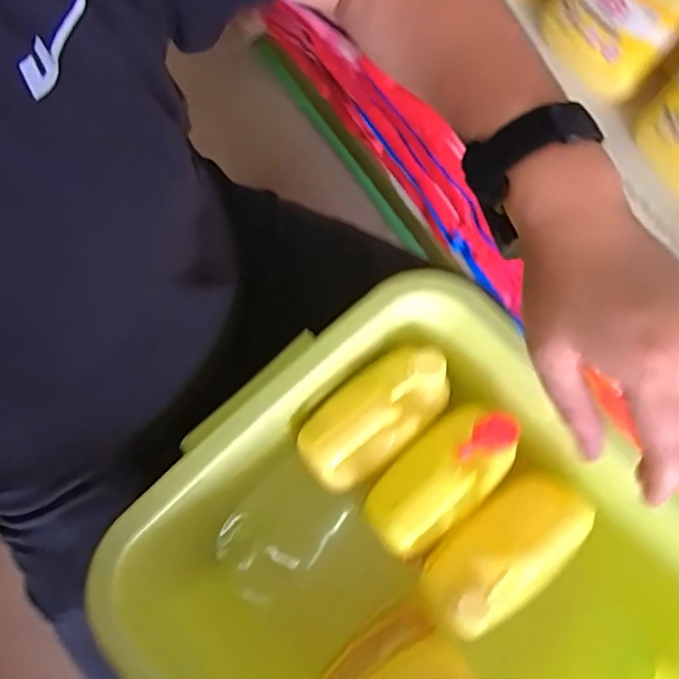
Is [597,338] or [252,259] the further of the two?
[252,259]

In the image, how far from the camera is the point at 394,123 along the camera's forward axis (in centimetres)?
97.2

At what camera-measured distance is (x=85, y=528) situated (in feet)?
1.771

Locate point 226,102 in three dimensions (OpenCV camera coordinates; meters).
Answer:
(-0.247, -0.524, 1.265)

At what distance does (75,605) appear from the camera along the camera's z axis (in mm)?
541

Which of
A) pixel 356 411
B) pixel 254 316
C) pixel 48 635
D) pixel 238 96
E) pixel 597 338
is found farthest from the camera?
pixel 238 96

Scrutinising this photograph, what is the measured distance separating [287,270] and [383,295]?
0.684 feet

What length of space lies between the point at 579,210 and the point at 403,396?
0.252 m

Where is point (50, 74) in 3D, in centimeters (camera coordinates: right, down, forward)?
(-10.9, -10.1, 21.5)

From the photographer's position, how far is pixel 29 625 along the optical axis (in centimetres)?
105.0

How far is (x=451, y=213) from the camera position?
1.012 metres

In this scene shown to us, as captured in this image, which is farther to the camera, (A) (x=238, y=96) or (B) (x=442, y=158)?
(A) (x=238, y=96)

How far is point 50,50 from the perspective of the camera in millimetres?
210

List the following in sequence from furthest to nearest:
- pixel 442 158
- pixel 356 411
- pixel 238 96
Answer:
pixel 238 96
pixel 442 158
pixel 356 411

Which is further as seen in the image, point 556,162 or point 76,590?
point 76,590

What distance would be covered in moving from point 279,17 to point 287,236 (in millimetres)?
620

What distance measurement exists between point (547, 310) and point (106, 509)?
0.435 m

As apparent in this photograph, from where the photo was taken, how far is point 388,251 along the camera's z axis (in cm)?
66.4

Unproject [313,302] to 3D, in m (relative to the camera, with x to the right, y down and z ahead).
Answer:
(-0.028, -0.042, 0.651)

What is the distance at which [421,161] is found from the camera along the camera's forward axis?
97.6 centimetres

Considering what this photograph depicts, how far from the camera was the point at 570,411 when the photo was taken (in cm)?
31.2

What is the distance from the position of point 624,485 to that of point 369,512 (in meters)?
0.204

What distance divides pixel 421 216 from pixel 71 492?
0.769m
